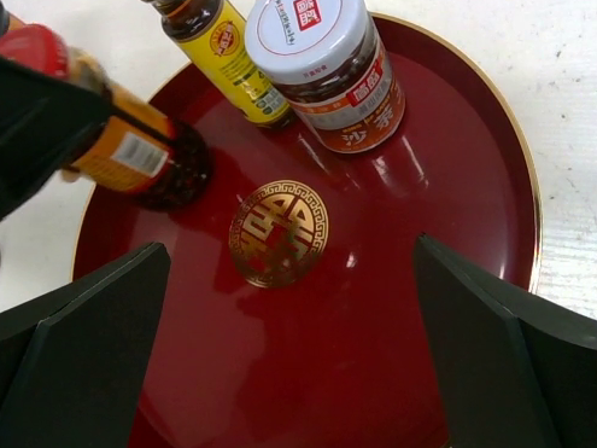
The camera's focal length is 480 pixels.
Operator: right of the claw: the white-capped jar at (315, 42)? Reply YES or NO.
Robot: YES
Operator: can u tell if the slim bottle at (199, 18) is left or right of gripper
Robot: left
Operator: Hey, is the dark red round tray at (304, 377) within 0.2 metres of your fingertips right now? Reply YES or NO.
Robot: YES
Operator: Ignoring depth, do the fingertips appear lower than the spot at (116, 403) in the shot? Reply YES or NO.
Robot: NO
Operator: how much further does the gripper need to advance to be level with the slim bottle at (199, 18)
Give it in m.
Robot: ~0.139 metres
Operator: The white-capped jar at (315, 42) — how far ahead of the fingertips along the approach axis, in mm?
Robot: ~109 millimetres
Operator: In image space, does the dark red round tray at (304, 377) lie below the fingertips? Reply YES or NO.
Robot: YES
